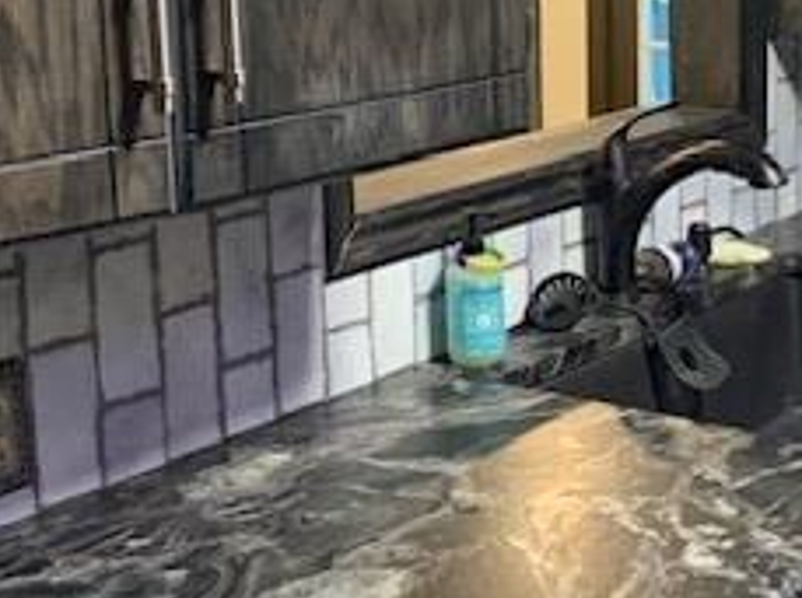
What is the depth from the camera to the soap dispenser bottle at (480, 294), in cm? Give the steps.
Edges: (474, 222), (473, 369)
Actual size across the view ≈ 18.0 cm
Size in the image = √((474 - 473)² + (369 - 222)²) = 147 px
Focal length ≈ 1580 px
Distance from the camera = focal length × actual size / size in the image = 1580 × 18.0 / 147 = 193.5 cm
